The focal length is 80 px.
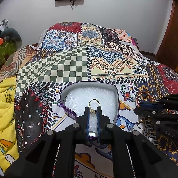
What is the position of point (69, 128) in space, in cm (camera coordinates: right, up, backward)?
(-1.9, -3.8, -7.4)

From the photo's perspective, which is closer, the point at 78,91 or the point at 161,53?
the point at 78,91

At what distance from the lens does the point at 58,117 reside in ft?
0.455

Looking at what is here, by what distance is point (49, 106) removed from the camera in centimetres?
14.9

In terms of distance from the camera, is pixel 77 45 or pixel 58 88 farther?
pixel 77 45

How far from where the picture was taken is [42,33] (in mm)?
425

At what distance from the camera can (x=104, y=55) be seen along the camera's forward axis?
0.722 ft

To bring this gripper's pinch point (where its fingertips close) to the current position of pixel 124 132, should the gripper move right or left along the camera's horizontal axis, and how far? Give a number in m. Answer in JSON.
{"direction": "right", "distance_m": 0.025}

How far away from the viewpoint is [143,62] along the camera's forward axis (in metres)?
0.268

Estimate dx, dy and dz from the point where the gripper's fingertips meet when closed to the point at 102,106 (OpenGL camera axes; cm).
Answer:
(1.5, 0.4, -0.6)

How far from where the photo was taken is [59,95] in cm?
15.9

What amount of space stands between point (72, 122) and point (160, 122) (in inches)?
5.60

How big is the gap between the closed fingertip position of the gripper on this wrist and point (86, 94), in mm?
32

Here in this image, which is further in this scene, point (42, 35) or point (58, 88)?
point (42, 35)

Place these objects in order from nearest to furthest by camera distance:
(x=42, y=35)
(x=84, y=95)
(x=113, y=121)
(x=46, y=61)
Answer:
(x=113, y=121), (x=84, y=95), (x=46, y=61), (x=42, y=35)

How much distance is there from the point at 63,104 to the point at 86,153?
8.7 centimetres

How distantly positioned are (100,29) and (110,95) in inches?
24.65

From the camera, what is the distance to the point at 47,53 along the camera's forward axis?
35.0 centimetres

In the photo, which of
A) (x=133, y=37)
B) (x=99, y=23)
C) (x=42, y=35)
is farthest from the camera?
(x=133, y=37)

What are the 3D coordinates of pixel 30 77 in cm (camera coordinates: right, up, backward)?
(-17.9, 3.3, -21.1)

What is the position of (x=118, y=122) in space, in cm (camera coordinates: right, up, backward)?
(5.4, -6.1, -13.9)

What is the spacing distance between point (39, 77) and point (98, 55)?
0.158 meters

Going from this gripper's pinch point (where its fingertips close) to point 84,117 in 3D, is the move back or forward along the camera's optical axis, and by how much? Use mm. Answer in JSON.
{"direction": "back", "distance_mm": 38}

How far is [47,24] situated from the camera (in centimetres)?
89.0

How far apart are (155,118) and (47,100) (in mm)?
198

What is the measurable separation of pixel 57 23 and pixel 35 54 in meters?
0.380

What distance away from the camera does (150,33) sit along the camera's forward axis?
1129 millimetres
